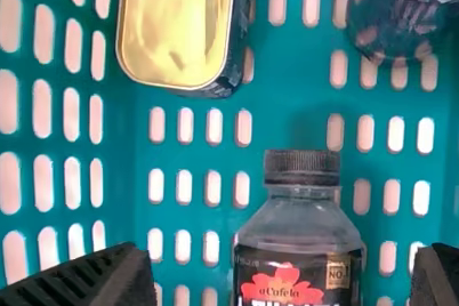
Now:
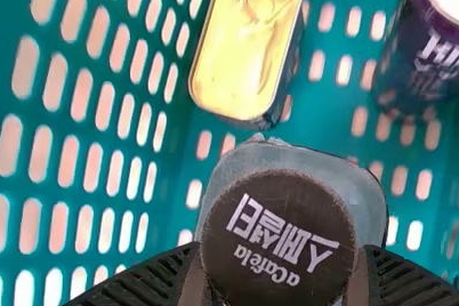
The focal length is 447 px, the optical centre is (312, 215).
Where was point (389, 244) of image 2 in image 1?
[393, 212]
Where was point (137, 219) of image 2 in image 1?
[89, 229]
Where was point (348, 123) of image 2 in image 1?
[326, 72]
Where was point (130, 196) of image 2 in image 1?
[73, 206]
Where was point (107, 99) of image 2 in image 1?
[8, 92]
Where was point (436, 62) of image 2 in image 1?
out of view
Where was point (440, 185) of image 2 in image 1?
[445, 134]
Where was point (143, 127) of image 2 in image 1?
[70, 118]
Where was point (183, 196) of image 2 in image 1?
[144, 191]
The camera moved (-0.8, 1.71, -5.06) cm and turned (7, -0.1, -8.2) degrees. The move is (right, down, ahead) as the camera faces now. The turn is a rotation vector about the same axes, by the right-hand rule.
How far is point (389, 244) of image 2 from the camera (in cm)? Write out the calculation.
In image 1: (393, 212)
Lens distortion: small
With the camera's turn undone = (393, 212) rotated by (-7, 0.1, 8.2) degrees = (390, 278)
Parallax in y = 278 - 244 = 34 px
Pixels from centre = 278 - 215 = 63 px
Depth = (focal length * move down - pixels from centre * move ahead) / parallax = (447 * 1.71 - 63 * (-5.06)) / 34 = (764.37 - (-318.78)) / 34 = 1083.15 / 34 = 31.9 cm
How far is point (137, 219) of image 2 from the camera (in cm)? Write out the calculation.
In image 1: (89, 229)
Lens distortion: small
With the camera's turn undone = (89, 229) rotated by (-7, 0.1, 8.2) degrees = (85, 252)
Parallax in x = 85 - 137 = -52 px
Pixels from centre = 85 - 312 = -227 px
Depth = (focal length * move right - pixels from centre * move ahead) / parallax = (447 * (-0.8) - (-227) * (-5.06)) / (-52) = (-357.6 - 1148.62) / (-52) = -1506.22 / (-52) = 29.0 cm
